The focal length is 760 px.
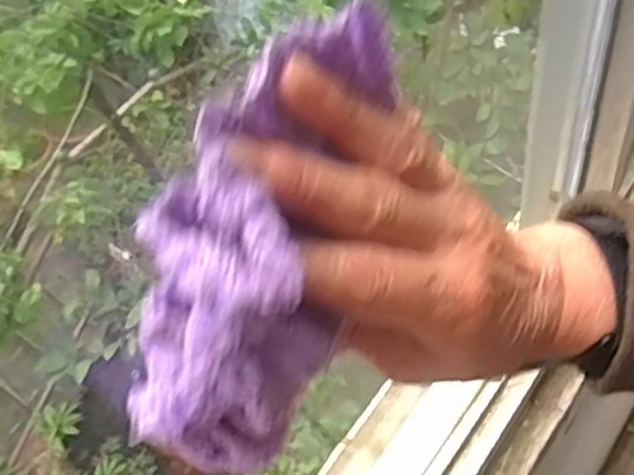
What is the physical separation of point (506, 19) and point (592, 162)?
5.842ft

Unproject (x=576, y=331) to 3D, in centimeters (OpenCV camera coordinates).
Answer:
(9.7, 3.5, 27.9)

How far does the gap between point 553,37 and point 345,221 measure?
0.307 metres

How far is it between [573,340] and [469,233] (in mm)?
81

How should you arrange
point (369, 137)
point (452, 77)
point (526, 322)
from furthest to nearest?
point (452, 77) → point (526, 322) → point (369, 137)

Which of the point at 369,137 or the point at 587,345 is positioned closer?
the point at 369,137

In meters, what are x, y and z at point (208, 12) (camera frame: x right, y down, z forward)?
(-0.315, -0.664, 2.269)

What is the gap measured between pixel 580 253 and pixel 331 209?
0.128 meters

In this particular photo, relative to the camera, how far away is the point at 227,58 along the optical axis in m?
2.290

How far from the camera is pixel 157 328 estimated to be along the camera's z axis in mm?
195

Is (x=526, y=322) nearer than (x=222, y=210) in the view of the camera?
No

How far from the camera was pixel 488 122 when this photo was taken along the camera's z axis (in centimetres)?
195.3

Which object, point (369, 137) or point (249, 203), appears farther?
point (369, 137)

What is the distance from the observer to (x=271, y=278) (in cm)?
17.3

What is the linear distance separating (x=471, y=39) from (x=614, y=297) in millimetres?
1877

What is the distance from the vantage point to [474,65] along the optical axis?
2.057 meters

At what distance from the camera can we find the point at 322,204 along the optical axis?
0.202 meters

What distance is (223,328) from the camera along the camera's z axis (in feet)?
0.573

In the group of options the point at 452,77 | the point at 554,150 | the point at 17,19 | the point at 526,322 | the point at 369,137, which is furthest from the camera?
the point at 17,19

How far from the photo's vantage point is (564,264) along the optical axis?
28.3cm

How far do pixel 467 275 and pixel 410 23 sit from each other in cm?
157.9

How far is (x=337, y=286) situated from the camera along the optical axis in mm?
206

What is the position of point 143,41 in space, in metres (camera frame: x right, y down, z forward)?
(-0.489, -0.562, 2.228)
